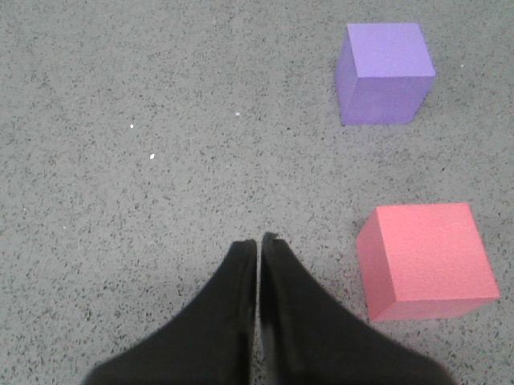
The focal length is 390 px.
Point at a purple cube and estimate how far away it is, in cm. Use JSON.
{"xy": [384, 71], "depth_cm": 30.6}
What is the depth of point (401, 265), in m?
0.230
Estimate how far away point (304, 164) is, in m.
0.333
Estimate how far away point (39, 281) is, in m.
0.282
